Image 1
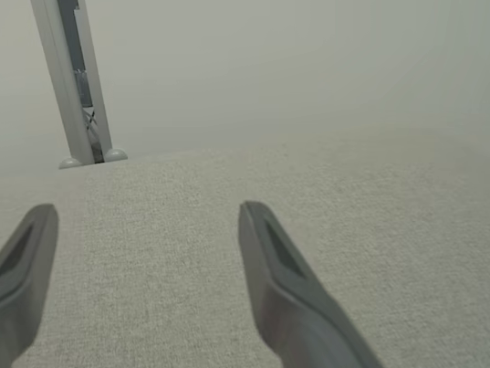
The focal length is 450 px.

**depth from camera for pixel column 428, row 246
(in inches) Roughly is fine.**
12

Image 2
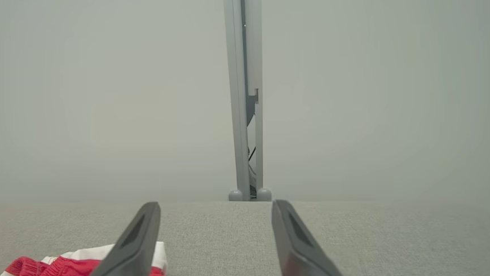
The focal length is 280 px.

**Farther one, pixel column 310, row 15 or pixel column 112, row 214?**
pixel column 310, row 15

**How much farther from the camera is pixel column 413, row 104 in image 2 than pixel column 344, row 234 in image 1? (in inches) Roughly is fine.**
13

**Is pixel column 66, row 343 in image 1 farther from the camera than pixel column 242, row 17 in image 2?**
No

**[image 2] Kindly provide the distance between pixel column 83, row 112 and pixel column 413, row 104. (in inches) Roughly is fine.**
30

